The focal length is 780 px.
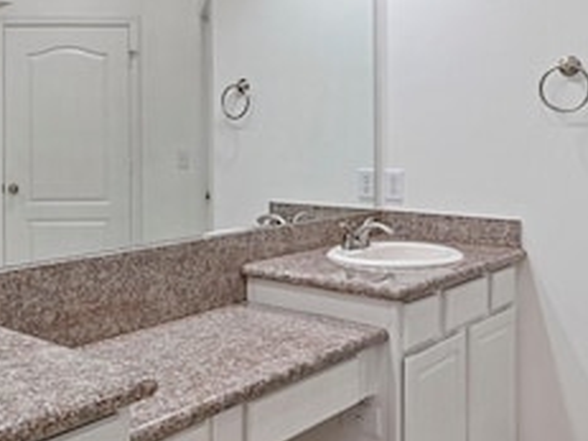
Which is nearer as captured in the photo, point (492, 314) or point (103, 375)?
point (103, 375)

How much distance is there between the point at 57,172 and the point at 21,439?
94 cm

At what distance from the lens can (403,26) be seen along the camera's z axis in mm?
2976

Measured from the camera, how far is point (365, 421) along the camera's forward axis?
7.10ft

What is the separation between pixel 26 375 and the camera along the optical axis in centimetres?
127

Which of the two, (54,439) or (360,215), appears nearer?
(54,439)

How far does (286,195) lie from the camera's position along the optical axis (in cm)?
270

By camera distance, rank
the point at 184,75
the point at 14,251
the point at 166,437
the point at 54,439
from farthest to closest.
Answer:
1. the point at 184,75
2. the point at 14,251
3. the point at 166,437
4. the point at 54,439

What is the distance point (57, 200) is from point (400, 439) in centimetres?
109

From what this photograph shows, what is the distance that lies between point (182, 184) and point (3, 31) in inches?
26.5

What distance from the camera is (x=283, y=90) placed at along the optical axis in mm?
2678

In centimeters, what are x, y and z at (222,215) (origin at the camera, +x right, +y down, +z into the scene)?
(-23, -2, 238)

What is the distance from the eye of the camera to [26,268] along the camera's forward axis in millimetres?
1777

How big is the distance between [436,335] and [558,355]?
28.0 inches

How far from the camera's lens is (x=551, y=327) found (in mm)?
2815

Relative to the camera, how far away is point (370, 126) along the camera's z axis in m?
3.01

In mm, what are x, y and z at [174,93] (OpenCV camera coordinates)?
(-347, -365, 2169)

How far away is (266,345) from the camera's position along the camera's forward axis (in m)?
1.97

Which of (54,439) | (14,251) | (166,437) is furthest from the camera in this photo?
(14,251)

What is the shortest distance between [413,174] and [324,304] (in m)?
0.92

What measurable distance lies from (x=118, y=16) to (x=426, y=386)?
1.31 meters

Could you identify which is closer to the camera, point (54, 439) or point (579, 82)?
point (54, 439)

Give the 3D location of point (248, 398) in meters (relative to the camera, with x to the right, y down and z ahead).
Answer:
(-0.11, 0.37, 1.67)
